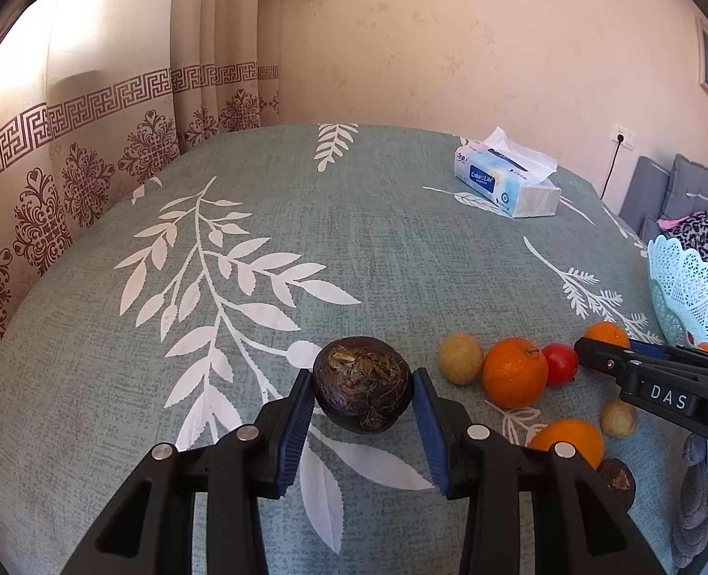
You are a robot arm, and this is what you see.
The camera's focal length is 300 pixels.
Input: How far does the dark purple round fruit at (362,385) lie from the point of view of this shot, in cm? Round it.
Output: That's 10 centimeters.
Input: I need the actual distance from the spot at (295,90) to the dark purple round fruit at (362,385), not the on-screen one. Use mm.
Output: Around 1118 millimeters.
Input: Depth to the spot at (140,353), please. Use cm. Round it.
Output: Its depth is about 15 centimeters.
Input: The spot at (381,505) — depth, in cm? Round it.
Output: That's 10 centimeters.
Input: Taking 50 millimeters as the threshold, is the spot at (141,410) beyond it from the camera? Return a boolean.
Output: True
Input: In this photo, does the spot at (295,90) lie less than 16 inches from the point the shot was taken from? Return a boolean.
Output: False
